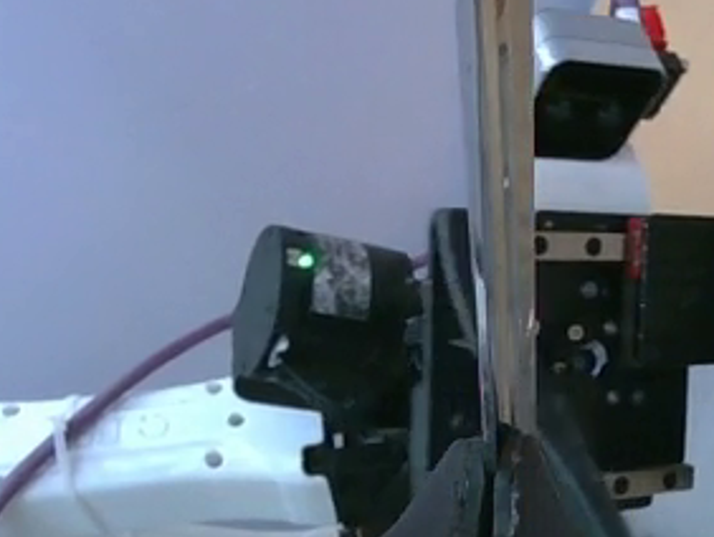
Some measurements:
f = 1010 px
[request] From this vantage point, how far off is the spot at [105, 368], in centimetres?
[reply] 82.7 cm
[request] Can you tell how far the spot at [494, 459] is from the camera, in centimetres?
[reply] 12.7 cm
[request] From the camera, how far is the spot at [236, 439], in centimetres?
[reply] 42.9 cm
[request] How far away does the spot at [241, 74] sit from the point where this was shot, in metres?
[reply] 0.766 m
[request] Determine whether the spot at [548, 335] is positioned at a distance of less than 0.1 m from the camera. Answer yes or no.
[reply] No
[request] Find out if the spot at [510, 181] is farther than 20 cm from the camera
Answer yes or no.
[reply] No
